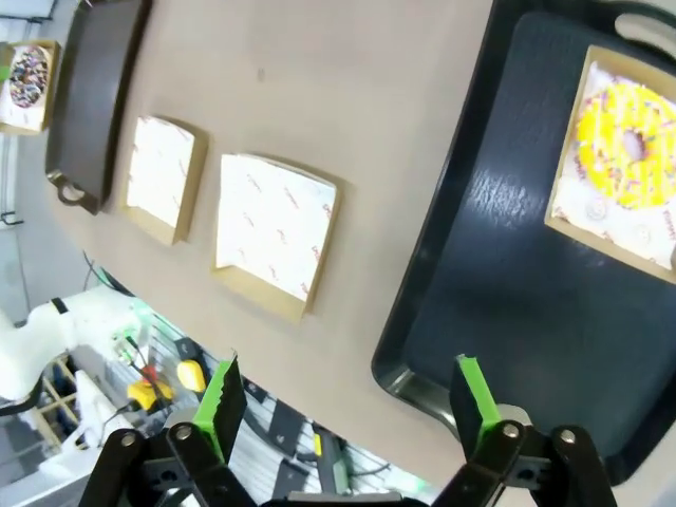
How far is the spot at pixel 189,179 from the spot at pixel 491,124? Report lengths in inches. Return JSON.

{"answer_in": 13.1}

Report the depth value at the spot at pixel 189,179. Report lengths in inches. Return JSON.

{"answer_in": 16.7}

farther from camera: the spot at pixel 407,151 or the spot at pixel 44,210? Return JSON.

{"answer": "spot at pixel 44,210"}

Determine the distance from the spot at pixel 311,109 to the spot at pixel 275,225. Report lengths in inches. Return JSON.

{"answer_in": 5.0}

